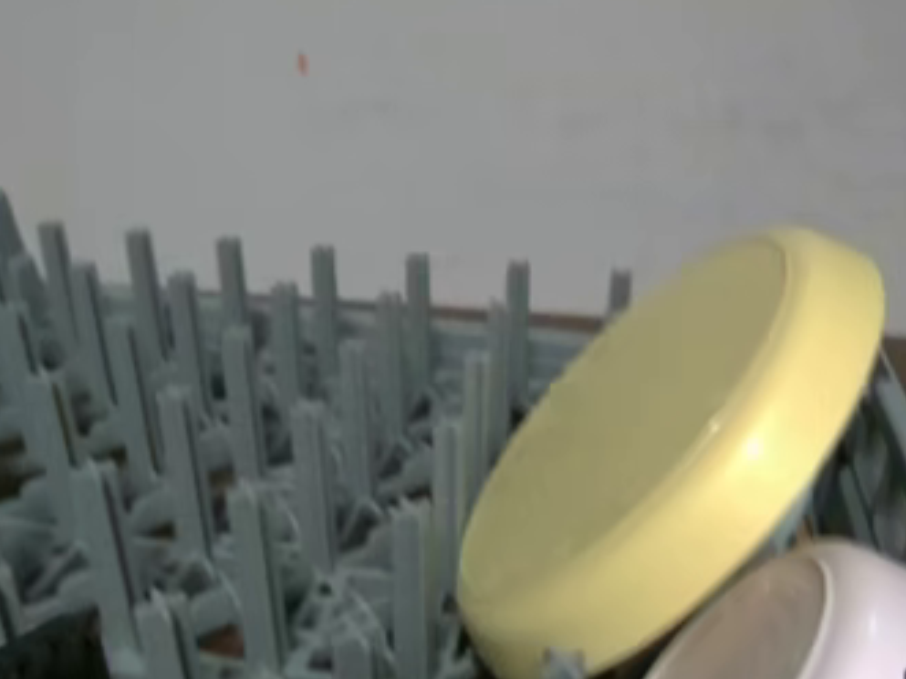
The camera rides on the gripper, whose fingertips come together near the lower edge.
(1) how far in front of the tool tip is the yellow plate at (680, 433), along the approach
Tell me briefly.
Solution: 134 millimeters.
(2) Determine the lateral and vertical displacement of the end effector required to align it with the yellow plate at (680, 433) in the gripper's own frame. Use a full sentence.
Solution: It's 45 millimeters right and 52 millimeters down in the gripper's frame.
